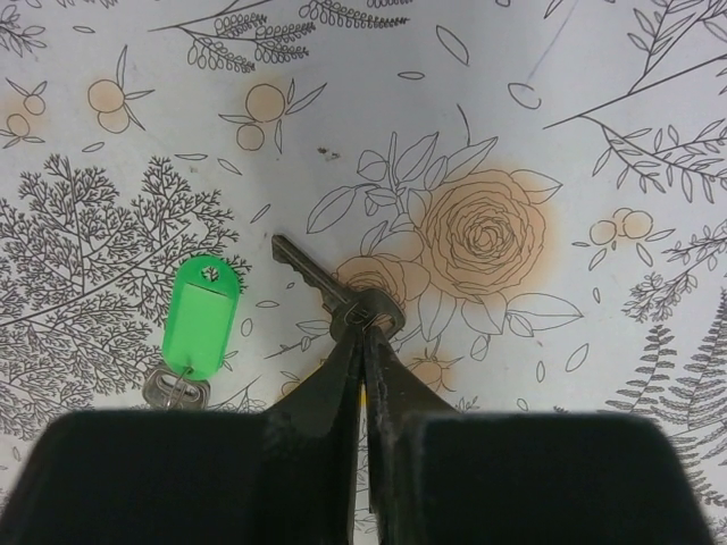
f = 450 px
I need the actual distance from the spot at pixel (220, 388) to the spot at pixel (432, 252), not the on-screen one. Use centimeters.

9.4

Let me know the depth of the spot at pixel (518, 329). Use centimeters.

15.3

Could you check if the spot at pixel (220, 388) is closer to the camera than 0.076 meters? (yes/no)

no

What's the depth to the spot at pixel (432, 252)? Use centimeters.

14.4

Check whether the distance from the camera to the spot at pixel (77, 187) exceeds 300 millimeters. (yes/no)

no

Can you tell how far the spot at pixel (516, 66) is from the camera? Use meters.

0.123

